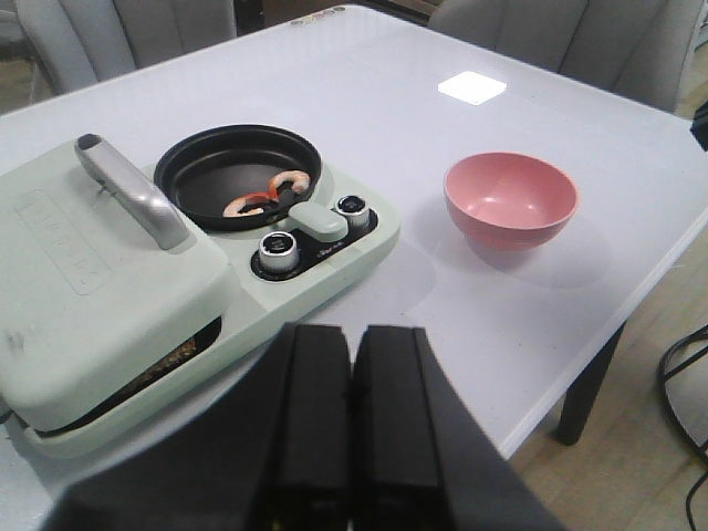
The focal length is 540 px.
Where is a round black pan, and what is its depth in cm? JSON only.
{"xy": [219, 165], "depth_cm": 59.9}
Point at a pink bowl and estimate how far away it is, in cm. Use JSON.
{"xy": [510, 199], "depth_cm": 61.1}
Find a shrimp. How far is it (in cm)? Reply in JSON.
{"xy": [232, 210], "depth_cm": 53.1}
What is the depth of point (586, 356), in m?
0.474
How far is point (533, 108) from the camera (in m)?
0.806
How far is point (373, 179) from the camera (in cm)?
67.1
